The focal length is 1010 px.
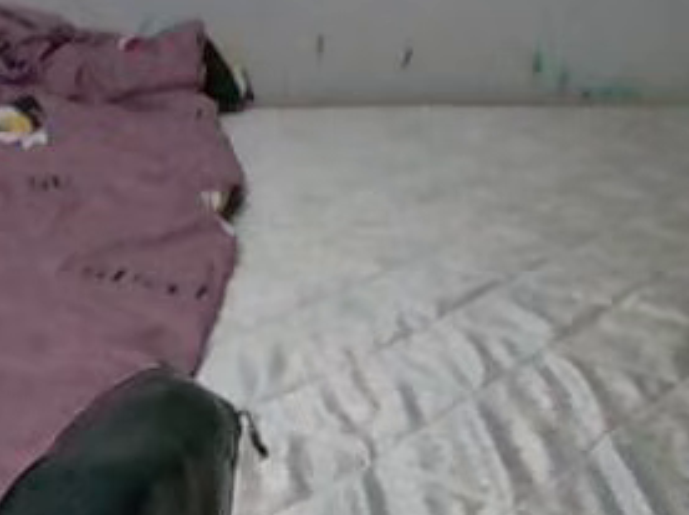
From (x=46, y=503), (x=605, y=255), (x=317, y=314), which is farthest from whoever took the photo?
(x=605, y=255)

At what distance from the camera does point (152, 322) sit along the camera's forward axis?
71.4cm

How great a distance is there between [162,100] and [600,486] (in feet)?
2.817

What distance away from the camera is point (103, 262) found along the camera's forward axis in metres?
0.810

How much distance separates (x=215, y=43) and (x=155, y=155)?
1.333 ft

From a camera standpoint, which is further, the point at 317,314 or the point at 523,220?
the point at 523,220

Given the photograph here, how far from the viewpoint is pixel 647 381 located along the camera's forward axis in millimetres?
645

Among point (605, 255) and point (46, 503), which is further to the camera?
point (605, 255)

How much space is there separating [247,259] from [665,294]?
0.350 m

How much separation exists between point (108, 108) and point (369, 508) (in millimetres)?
808

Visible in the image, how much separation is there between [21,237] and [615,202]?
0.559 metres

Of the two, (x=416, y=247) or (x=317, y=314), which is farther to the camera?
(x=416, y=247)

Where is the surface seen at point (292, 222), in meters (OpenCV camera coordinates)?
(-0.046, -0.031, 0.970)

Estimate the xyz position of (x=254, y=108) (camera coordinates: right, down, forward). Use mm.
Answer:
(-117, -199, 1431)

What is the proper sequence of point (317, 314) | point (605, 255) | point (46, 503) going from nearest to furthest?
1. point (46, 503)
2. point (317, 314)
3. point (605, 255)

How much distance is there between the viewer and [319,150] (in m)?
1.216

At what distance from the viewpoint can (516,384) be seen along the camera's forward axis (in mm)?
647

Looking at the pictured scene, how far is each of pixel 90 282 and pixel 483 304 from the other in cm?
29.4

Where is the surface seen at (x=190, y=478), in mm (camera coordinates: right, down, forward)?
(-12, 18, 81)

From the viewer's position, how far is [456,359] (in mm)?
687

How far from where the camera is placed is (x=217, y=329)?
74.6cm

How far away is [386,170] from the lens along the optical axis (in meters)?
1.133

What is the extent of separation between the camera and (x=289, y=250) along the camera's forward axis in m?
0.898
